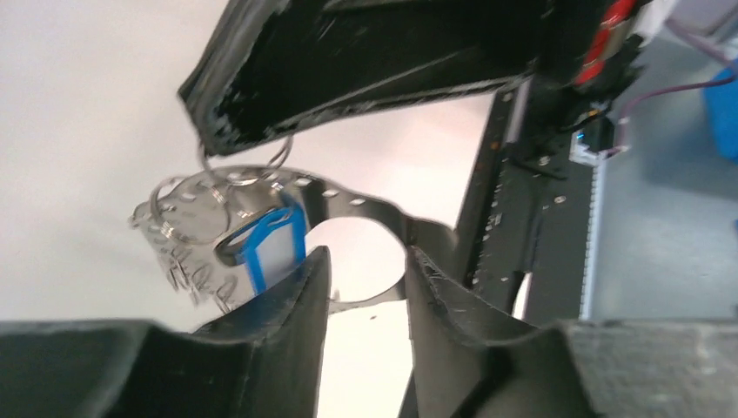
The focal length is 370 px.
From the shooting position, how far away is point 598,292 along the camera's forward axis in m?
0.412

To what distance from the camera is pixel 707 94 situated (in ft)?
1.804

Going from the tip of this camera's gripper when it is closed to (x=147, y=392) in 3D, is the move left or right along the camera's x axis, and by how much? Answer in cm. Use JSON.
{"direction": "left", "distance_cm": 1.9}

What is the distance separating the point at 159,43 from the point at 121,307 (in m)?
0.367

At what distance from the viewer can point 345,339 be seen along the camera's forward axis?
1.223ft

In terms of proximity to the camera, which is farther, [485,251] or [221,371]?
[485,251]

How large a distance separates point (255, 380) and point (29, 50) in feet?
2.165

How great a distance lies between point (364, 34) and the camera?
0.082 meters

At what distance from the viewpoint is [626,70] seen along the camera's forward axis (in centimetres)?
37.9

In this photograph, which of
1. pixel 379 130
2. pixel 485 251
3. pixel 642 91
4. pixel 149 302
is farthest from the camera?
pixel 642 91

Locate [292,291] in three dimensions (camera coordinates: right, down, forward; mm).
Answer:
(-20, 21, 97)

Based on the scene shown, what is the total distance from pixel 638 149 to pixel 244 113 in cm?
58.6

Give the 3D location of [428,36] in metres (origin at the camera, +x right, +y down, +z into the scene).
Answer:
(0.014, -0.042, 0.090)

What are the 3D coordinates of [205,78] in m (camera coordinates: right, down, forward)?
(-0.032, -0.026, 0.073)

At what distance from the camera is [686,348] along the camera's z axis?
32 mm

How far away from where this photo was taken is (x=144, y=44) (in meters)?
0.515

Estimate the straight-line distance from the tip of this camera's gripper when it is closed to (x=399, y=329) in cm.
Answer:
25.7

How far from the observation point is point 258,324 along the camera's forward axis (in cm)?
7.5

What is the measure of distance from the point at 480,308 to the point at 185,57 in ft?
1.839

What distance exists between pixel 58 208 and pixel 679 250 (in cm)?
71.3

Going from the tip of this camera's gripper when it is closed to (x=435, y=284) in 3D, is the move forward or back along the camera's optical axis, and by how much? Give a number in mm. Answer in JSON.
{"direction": "back", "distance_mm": 48}

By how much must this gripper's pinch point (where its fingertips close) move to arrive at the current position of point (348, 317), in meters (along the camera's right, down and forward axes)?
(-0.021, 0.092, 0.233)

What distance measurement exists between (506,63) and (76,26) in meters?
0.651

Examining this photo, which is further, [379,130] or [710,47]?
[710,47]

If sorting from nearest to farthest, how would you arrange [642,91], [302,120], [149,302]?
[302,120]
[149,302]
[642,91]

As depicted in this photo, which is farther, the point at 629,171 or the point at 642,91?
the point at 642,91

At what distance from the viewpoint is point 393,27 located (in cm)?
8.4
